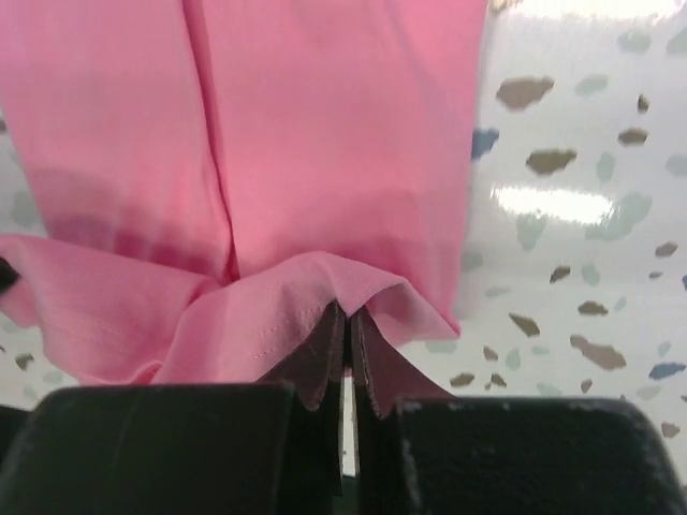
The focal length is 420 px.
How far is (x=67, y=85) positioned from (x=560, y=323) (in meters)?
0.265

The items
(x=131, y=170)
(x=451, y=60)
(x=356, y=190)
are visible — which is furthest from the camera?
(x=131, y=170)

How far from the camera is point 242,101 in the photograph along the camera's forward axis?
0.184m

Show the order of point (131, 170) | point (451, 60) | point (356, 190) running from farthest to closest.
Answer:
point (131, 170), point (356, 190), point (451, 60)

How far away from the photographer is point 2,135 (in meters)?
0.220

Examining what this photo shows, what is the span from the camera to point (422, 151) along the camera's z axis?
0.176 metres

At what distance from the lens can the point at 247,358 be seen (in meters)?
0.156

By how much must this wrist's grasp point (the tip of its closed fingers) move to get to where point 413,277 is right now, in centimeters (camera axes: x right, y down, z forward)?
(3.0, -1.2, 4.5)

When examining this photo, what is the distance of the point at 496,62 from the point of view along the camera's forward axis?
0.544 feet

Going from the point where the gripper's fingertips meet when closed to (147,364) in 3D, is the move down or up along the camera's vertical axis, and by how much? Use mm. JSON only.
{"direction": "down", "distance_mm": 24}

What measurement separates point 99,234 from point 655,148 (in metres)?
0.266

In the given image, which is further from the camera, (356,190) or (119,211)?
(119,211)

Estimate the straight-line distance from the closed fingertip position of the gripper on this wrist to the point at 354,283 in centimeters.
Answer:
1.6

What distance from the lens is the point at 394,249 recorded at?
192 mm

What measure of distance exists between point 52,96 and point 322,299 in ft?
0.571

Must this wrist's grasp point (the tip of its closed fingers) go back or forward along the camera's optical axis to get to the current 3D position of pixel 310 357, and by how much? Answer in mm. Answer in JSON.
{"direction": "back", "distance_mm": 54}

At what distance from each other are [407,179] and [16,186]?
0.216 m

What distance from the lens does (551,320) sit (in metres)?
0.207

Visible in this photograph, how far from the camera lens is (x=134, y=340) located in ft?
0.582

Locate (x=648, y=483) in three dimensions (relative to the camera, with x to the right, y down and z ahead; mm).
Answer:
(21, 15, 29)

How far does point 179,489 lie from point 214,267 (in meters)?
0.197

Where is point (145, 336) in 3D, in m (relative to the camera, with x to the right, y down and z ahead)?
(-0.089, 0.031, 0.180)

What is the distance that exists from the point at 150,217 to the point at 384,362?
0.170m

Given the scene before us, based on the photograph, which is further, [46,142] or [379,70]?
[46,142]

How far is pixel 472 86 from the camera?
0.166 meters

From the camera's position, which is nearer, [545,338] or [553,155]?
[553,155]

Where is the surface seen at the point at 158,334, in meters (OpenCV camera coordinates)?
(-0.084, 0.030, 0.182)
